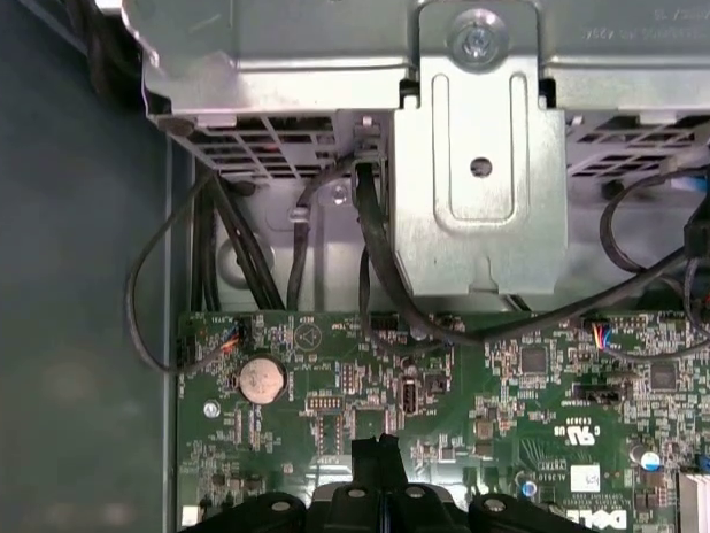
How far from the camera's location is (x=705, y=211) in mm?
157

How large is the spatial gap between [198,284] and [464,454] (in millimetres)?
148

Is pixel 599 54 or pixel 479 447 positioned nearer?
pixel 599 54

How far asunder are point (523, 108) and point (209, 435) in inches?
7.25

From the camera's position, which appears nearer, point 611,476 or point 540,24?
point 540,24

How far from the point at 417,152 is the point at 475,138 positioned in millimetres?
17

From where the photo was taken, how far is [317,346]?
208 mm

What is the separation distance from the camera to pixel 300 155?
7.07 inches

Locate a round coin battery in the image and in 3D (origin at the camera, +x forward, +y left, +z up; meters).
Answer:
(261, 381), at (0.201, 0.041, -0.051)

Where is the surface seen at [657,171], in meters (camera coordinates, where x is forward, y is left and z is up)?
(0.202, -0.134, 0.042)

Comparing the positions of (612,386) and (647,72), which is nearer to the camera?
(647,72)

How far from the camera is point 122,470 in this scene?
16.5 cm

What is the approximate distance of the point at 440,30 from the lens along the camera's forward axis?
0.130 metres

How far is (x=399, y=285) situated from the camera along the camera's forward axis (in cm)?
13.9

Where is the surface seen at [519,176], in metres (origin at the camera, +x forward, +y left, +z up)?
(0.128, -0.046, 0.025)

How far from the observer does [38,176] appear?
12.4cm

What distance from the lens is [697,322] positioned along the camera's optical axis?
20.1cm

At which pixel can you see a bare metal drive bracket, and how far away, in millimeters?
(477,172), 130 millimeters

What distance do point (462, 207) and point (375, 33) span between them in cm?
5.6
